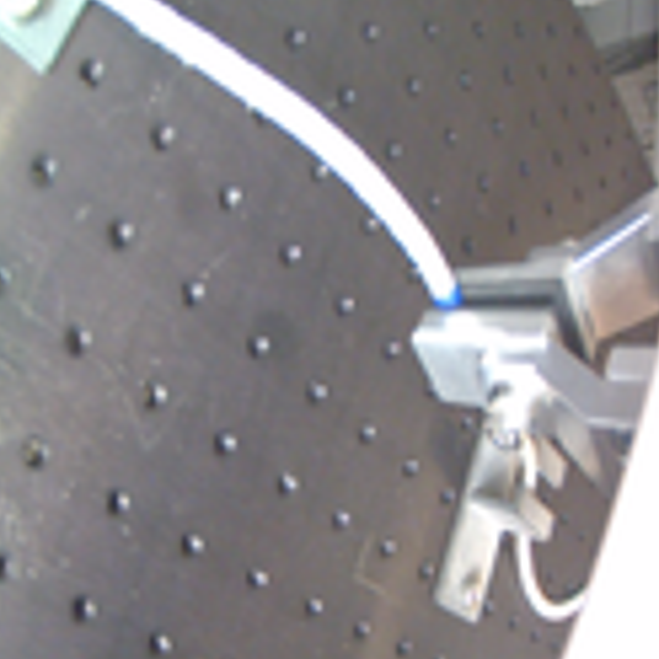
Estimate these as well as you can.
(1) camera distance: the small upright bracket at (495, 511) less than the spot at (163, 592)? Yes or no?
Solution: no
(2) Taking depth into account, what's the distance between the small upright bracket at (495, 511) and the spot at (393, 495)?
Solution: approx. 0.045 m
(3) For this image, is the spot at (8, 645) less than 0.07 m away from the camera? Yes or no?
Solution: no
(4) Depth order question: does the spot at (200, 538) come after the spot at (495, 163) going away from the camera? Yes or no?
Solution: no
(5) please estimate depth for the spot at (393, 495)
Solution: approx. 0.197 m
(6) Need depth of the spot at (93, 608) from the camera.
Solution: approx. 0.136 m
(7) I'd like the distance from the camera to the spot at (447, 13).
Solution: approx. 0.216 m
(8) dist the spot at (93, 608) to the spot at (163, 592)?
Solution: approx. 0.020 m
